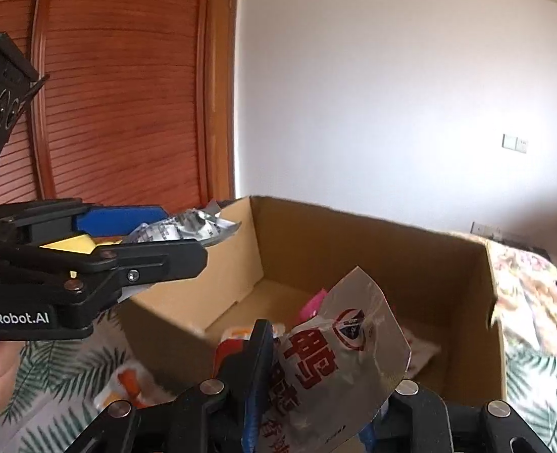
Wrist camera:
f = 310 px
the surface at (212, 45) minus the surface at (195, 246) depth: 0.96 meters.
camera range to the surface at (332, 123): 1.86 meters.
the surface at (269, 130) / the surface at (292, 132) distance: 0.17 meters.
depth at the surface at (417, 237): 0.31 meters.
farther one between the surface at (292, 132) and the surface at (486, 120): The surface at (292, 132).
